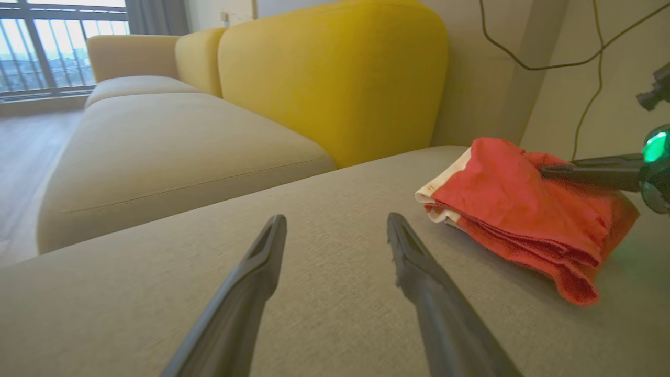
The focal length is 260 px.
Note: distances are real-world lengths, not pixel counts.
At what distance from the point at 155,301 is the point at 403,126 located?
24.87 inches

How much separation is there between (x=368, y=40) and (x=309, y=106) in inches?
9.85

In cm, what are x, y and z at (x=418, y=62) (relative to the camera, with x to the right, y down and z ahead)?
(19.7, -33.0, 60.9)

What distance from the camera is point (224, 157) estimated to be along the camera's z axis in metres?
0.509

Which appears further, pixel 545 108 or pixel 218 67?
pixel 218 67

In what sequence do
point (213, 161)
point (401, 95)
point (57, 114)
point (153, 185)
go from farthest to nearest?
1. point (57, 114)
2. point (401, 95)
3. point (213, 161)
4. point (153, 185)

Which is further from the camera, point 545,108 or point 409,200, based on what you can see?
point 545,108

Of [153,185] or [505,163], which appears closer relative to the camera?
[505,163]

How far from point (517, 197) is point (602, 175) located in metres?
0.088

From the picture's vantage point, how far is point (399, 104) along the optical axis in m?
0.627

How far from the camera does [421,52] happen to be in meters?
0.602

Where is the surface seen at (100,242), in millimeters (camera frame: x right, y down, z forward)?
(-234, 42, 246)

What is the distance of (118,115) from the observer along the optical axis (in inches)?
30.34

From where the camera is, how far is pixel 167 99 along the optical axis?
1.025 m

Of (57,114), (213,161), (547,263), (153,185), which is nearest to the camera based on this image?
(547,263)

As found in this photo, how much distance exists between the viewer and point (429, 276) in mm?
74

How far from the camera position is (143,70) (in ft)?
6.714

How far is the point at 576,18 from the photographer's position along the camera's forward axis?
56.3cm

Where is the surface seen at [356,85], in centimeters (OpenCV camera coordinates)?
(4.7, -26.2, 58.2)

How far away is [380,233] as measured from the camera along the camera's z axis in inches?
10.14

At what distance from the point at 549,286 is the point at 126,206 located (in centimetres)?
54.7

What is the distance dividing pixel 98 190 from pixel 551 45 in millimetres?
997

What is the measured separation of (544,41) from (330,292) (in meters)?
0.778
